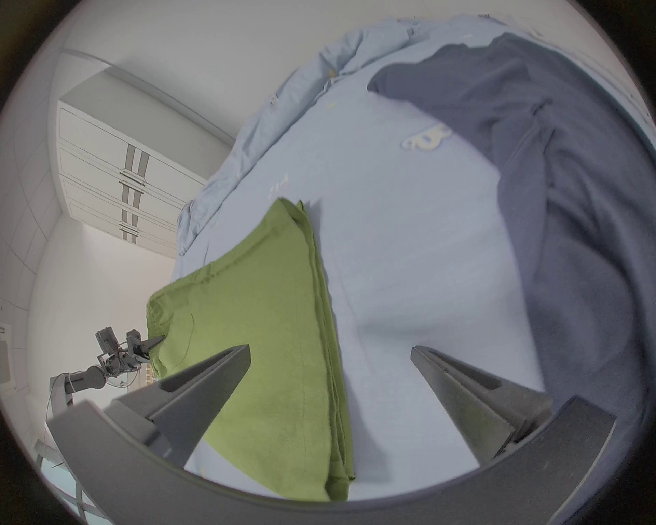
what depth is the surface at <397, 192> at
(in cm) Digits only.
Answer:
13.0
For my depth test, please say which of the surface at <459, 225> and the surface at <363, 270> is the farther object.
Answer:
surface at <363, 270>
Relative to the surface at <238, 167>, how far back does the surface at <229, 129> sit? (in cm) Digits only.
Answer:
66.9
